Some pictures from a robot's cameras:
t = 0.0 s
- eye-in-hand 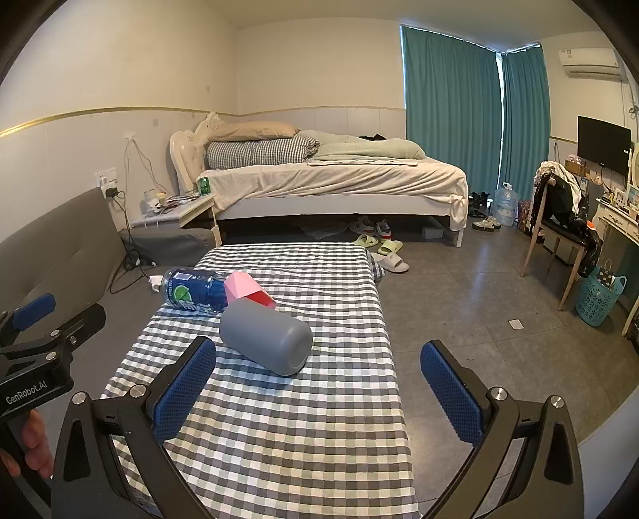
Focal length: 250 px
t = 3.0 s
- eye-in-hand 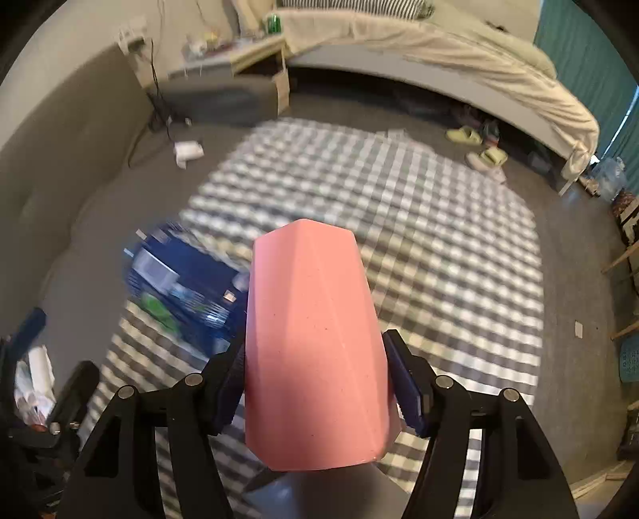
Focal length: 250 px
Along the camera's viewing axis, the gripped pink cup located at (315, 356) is 0.08 m out.
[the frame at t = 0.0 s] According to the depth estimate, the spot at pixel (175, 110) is 1.40 m from the camera.
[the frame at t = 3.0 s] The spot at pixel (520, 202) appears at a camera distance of 0.23 m.
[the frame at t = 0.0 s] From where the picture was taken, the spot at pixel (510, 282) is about 1.26 m away.
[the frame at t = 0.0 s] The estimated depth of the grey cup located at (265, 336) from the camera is 0.25 m.
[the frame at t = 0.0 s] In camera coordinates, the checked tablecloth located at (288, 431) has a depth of 0.21 m.
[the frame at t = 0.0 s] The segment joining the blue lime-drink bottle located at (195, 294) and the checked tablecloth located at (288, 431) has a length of 0.25 m.
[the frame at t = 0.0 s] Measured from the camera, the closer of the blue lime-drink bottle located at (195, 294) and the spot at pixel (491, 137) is the blue lime-drink bottle located at (195, 294).
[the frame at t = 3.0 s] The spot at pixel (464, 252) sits 0.20 m from the camera.
